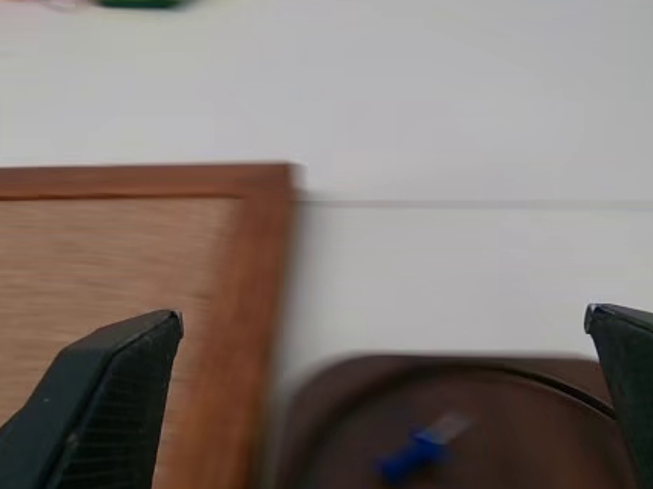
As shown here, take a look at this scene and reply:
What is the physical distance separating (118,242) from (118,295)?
0.024 m

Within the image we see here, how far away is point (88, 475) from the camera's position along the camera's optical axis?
2.48 inches

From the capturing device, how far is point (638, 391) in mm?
85

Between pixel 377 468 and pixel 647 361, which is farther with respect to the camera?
pixel 377 468

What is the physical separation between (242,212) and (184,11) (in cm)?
25.0

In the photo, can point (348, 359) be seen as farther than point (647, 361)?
Yes

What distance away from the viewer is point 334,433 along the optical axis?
13.5 centimetres

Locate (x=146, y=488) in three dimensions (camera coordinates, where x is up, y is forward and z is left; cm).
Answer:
(-3.4, 8.1, 2.5)

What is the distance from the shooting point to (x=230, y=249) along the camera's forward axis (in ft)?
0.599

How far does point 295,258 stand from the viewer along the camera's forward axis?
0.191m

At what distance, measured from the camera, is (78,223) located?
196mm

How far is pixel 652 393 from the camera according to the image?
82 mm

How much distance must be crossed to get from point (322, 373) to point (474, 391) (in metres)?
0.037

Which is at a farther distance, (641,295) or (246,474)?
(641,295)

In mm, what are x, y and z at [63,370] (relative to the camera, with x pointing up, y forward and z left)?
(-15, 71, 32)

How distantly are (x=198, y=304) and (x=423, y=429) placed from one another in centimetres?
7.0

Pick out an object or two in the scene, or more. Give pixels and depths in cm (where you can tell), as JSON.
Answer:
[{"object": "dark brown tray", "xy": [577, 471]}, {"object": "blue pushpin", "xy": [413, 452], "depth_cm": 13.1}]

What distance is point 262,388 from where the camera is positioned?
142 millimetres
